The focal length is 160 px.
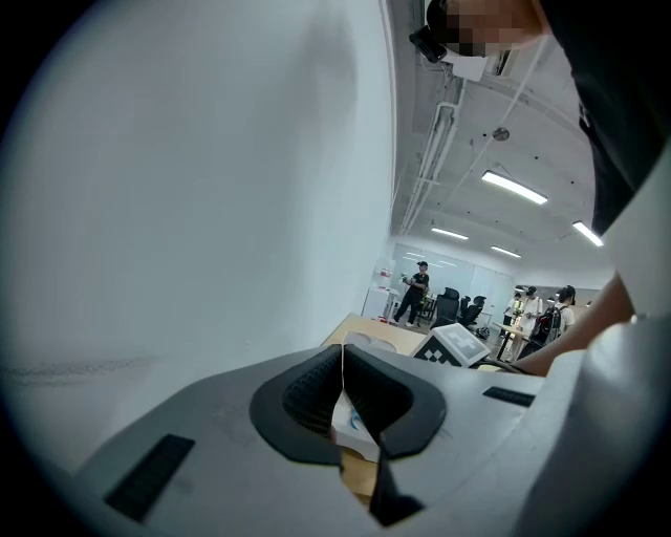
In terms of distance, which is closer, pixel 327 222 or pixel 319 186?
pixel 319 186

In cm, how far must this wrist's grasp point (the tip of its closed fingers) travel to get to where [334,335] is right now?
67.0

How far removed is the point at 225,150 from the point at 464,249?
571.2 cm

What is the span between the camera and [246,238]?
0.593 feet

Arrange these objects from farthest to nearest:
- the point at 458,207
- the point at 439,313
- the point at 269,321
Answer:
1. the point at 458,207
2. the point at 439,313
3. the point at 269,321

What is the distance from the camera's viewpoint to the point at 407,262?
458.2 centimetres

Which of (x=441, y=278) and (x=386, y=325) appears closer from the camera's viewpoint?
(x=386, y=325)

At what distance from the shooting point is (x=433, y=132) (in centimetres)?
122.5

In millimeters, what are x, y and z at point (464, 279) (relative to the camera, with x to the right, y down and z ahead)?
(3944, 383, 4133)

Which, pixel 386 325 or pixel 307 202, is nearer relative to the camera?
pixel 307 202

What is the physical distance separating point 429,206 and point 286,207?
17.211 feet

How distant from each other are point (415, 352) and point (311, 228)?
0.964ft

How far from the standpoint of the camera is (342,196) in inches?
17.53

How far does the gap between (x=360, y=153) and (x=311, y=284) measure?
1.547 ft

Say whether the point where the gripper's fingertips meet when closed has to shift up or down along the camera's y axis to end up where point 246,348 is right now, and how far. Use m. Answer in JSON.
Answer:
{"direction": "down", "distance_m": 0.082}

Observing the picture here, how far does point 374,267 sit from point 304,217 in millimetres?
1946

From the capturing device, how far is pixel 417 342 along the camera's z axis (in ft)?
2.701

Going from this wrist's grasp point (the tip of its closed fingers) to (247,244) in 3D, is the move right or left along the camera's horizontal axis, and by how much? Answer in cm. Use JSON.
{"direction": "left", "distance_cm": 12.2}

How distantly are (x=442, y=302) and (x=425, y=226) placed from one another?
304.4 centimetres

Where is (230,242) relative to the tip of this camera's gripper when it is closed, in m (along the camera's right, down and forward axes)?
(-0.131, -0.081, 0.050)

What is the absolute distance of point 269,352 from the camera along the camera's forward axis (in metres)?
0.291

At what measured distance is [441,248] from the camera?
4.304 m

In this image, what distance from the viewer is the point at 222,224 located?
0.474ft

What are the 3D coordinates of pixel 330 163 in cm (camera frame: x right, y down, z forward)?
(-1.6, -23.7, 32.1)

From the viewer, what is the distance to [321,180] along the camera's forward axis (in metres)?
0.308

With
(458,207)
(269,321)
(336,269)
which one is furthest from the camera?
(458,207)

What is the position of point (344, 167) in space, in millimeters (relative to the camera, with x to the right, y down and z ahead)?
(18, -276, 394)
